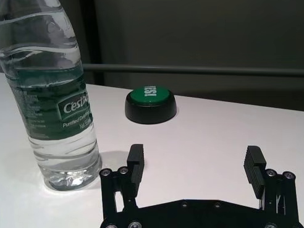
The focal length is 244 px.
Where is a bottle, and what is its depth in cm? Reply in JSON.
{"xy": [50, 89], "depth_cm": 20.2}
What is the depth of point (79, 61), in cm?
21.4
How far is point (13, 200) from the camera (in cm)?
25.0
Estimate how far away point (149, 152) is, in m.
0.320
